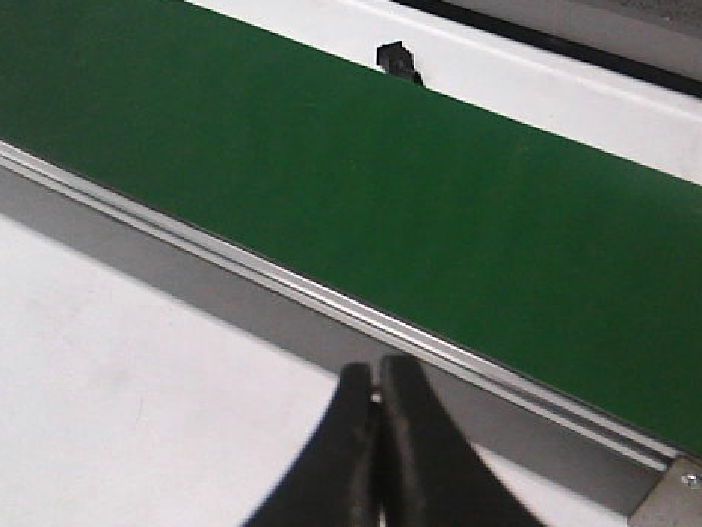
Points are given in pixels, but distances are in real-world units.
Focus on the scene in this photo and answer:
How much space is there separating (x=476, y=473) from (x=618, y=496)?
0.934 ft

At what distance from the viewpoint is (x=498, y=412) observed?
0.349 metres

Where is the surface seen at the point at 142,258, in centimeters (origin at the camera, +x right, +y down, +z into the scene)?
(-11.5, -0.3, 41.8)

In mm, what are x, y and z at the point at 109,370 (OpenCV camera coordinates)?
(-118, 52, 375)

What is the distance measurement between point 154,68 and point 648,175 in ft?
0.895

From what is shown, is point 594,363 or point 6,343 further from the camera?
point 6,343

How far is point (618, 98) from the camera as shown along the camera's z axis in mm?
517

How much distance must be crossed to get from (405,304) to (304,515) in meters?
0.247

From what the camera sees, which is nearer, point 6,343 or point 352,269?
point 352,269

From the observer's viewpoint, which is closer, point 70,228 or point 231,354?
point 231,354

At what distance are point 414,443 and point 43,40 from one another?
1.365 feet

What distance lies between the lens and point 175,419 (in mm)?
360

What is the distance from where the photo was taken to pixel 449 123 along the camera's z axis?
394 mm

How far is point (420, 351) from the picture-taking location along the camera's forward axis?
0.321 m

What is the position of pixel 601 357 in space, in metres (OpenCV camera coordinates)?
(0.103, 0.038, 0.307)

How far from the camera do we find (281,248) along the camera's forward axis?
336 mm

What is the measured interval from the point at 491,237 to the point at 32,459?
23.0cm

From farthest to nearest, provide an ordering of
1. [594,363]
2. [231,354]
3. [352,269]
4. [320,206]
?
1. [231,354]
2. [320,206]
3. [352,269]
4. [594,363]

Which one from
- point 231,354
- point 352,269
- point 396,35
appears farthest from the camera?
point 396,35

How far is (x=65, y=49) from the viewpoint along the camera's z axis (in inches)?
16.72

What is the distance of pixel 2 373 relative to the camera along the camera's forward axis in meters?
0.373

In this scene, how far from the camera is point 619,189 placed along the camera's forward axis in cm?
36.7

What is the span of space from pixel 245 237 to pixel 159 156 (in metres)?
0.071
